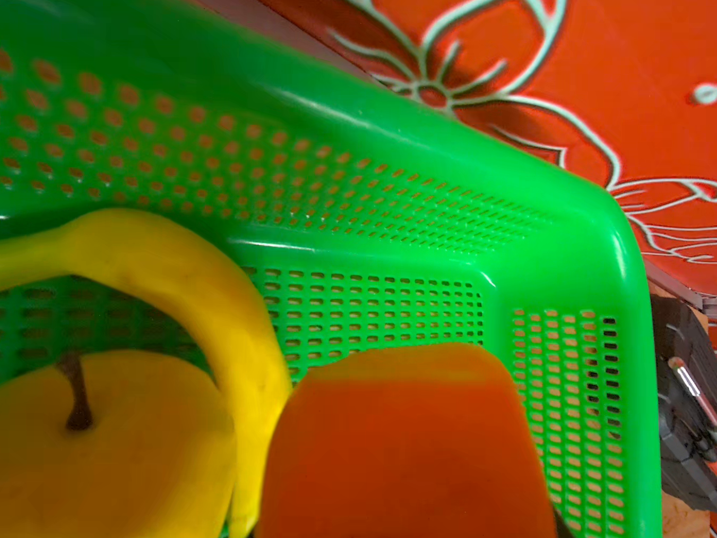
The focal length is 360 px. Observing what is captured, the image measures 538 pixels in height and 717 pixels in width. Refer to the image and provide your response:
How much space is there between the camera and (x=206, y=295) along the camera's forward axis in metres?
0.14

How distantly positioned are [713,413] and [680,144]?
24.4cm

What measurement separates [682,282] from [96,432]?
2.360 ft

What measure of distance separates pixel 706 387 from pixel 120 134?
47.4 cm

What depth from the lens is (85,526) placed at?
0.09 m

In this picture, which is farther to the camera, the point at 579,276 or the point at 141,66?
the point at 579,276

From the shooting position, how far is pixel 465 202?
160 millimetres

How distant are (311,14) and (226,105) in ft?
0.50

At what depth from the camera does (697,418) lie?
11.70 inches

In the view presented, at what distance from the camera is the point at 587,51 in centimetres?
18.9

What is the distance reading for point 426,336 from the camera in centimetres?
23.1

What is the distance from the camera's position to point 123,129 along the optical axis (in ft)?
0.36

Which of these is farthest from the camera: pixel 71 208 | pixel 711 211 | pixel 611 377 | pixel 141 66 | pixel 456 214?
pixel 711 211

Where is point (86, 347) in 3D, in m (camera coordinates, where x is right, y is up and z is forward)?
(-0.102, -0.028, 0.153)

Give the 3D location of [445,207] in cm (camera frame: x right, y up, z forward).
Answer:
(4.2, 2.7, 16.5)

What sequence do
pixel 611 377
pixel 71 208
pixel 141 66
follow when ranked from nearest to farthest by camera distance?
1. pixel 141 66
2. pixel 71 208
3. pixel 611 377

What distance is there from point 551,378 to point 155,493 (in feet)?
0.75

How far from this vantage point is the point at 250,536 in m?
0.07

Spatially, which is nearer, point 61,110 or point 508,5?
point 61,110

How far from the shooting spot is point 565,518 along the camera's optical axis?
0.22 m

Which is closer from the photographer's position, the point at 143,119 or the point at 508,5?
the point at 143,119

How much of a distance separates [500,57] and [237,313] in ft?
0.66

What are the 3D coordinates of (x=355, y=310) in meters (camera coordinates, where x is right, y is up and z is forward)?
(0.000, -0.022, 0.207)
